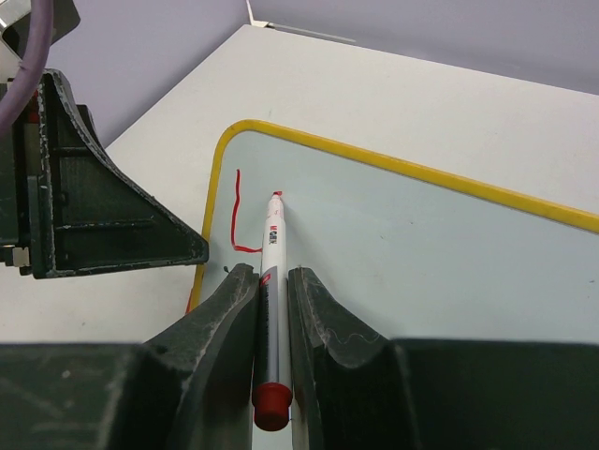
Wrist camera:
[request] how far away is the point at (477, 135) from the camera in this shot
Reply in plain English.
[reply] It's about 50.1 cm away.
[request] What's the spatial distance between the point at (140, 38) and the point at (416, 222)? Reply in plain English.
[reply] About 56.3 cm, straight-line.
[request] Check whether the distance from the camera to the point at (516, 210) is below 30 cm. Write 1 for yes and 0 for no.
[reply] 1
